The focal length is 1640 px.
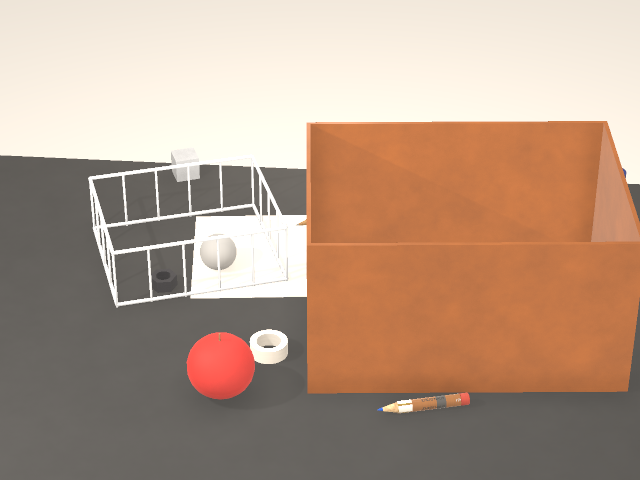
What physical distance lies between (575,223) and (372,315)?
0.42m

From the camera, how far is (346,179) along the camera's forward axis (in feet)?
7.29

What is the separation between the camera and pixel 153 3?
4.50 m

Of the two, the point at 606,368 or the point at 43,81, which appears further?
the point at 43,81

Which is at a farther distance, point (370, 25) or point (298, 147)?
point (370, 25)

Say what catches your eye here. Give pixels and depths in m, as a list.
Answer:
- nut (163, 280): 2.228 m
- ball (211, 252): 2.248 m

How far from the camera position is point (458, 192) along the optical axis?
223.6cm

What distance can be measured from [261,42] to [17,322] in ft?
7.28

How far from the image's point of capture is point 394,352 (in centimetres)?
201.5

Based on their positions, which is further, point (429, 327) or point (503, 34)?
point (503, 34)

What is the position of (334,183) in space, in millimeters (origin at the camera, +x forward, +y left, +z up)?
(2226, -20, 77)

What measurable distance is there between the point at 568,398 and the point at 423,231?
0.35m

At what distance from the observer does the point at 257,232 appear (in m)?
2.20

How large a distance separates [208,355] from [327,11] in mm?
2573

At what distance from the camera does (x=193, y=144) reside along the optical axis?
3.84 metres

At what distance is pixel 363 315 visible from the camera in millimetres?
1984

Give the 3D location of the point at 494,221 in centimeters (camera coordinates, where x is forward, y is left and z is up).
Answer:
(226.1, -24.0, 2.5)

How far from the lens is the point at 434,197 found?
88.18 inches
